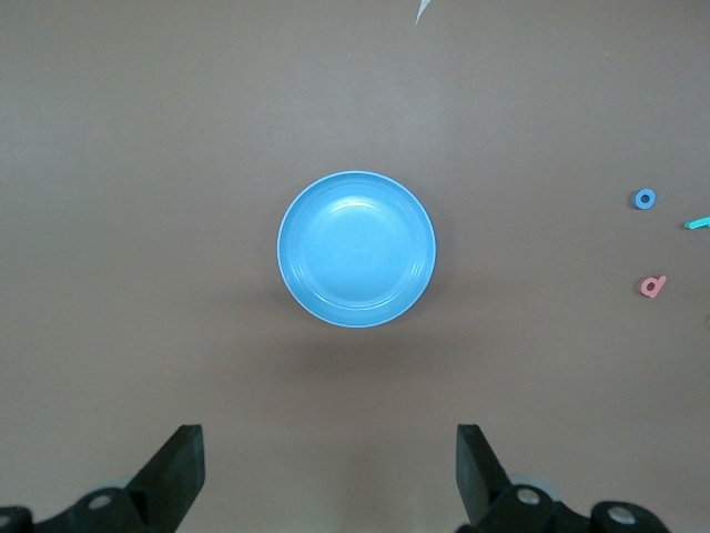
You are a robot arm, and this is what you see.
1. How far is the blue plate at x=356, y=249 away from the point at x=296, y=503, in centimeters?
38.8
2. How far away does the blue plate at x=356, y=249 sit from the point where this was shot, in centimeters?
55.2
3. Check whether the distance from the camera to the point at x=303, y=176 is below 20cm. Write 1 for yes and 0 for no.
0
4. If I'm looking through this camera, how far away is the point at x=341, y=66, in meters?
0.520
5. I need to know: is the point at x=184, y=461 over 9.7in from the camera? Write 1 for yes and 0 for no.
0
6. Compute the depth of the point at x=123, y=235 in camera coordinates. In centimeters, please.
56.1
